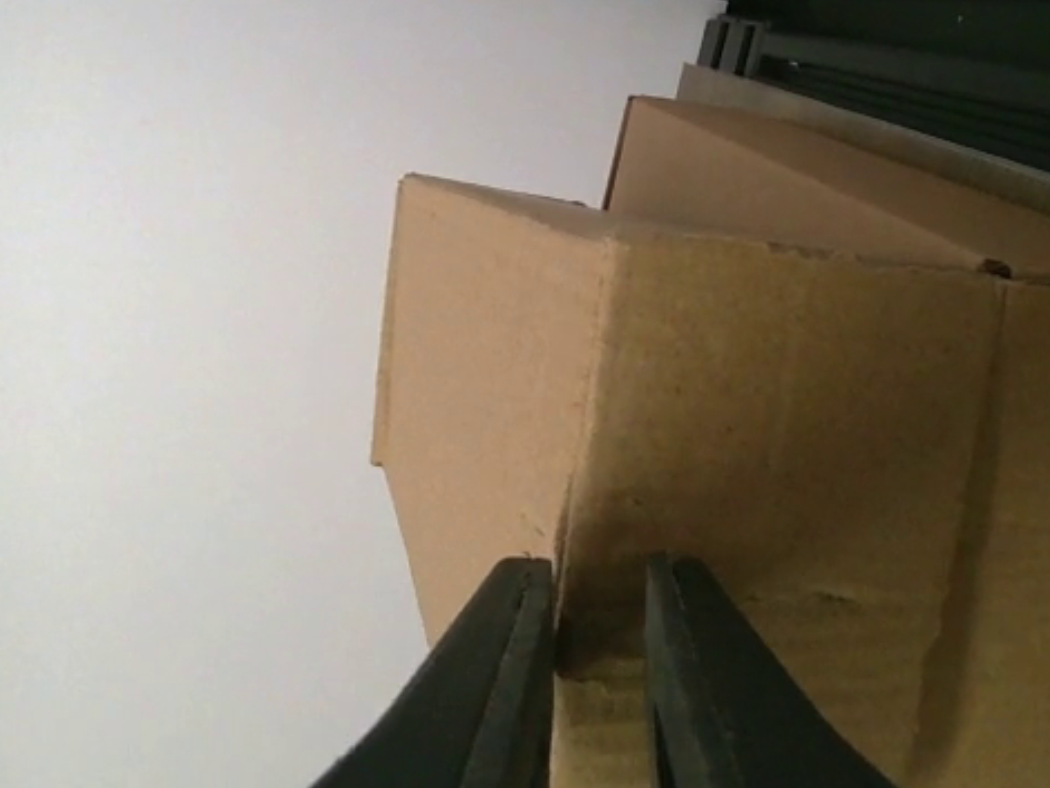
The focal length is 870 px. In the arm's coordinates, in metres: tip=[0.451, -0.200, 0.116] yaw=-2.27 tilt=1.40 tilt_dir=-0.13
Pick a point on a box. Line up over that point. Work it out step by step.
Box: at (937, 418)
Spot straight below the gripper: (612, 605)
Offset right in the picture ≈ 0.015 m
Offset up in the picture ≈ 0.021 m
Picture right, in the arm's axes = (cos(yaw), sin(yaw)) = (cos(-2.27), sin(-2.27)) = (-0.644, -0.765)
Picture up, in the arm's axes = (-sin(yaw), cos(yaw)) = (0.765, -0.644)
Move = offset right × picture right + offset up × picture up = 0.015 × (-0.644, -0.765) + 0.021 × (0.765, -0.644) = (0.006, -0.025) m
Target = tip + move = (0.451, -0.200) + (0.006, -0.025) = (0.457, -0.225) m
Distance to move = √(0.006² + (-0.025)²) = 0.026 m
Lined up before moving (within 0.02 m)? 0.026 ≥ 0.02, so no
